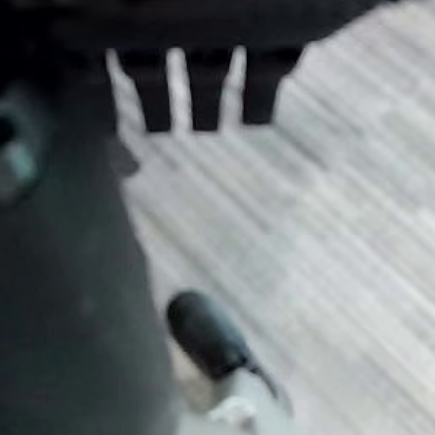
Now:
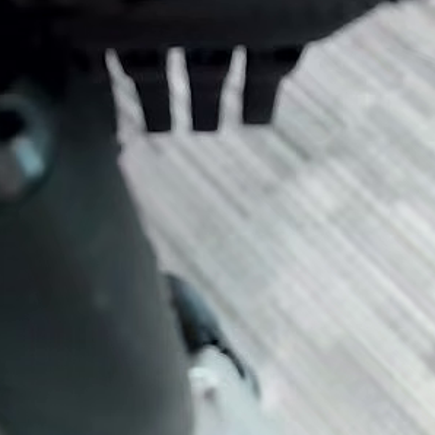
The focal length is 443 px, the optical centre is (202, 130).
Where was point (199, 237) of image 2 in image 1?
[220, 253]
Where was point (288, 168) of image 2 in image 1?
[306, 179]
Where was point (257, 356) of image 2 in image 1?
[286, 373]
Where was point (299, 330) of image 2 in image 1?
[327, 344]
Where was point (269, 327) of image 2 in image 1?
[296, 342]
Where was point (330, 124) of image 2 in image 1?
[347, 133]
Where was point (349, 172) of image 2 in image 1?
[368, 181]
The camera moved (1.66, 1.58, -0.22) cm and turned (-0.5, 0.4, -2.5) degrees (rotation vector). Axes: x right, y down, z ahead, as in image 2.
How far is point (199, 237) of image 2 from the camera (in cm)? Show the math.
Same point in image 1: (220, 253)
Lens distortion: small
Corrected for the turn = (220, 253) rotated by (0.5, -0.4, 2.5) degrees = (212, 249)
Parallax in x = 212 - 199 = 13 px
Pixels from centre = 212 - 202 = 10 px
Depth = (focal length * move right - pixels from centre * move ahead) / parallax = (443 * 1.66 - 10 * (-0.22)) / 13 = (735.38 - (-2.2)) / 13 = 737.58 / 13 = 56.7 cm
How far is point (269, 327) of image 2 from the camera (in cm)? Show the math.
Same point in image 1: (296, 342)
Lens distortion: small
Corrected for the turn = (296, 342) rotated by (0.5, -0.4, 2.5) degrees = (283, 341)
Parallax in x = 283 - 269 = 14 px
Pixels from centre = 283 - 202 = 81 px
Depth = (focal length * move right - pixels from centre * move ahead) / parallax = (443 * 1.66 - 81 * (-0.22)) / 14 = (735.38 - (-17.82)) / 14 = 753.2 / 14 = 53.8 cm
